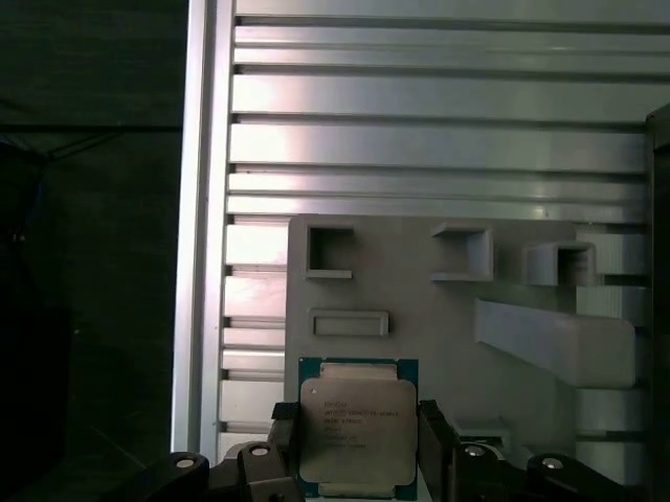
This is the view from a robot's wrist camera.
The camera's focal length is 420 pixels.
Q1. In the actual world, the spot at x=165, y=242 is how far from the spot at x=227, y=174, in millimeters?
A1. about 928 millimeters

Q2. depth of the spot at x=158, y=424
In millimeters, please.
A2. about 1136 millimeters

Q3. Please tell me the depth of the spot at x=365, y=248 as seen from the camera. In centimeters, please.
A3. about 31.4 centimeters

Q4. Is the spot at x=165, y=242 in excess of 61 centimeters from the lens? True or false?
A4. true

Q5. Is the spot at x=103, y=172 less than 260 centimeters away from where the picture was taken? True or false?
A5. true

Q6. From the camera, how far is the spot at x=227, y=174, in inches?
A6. about 12.8 inches

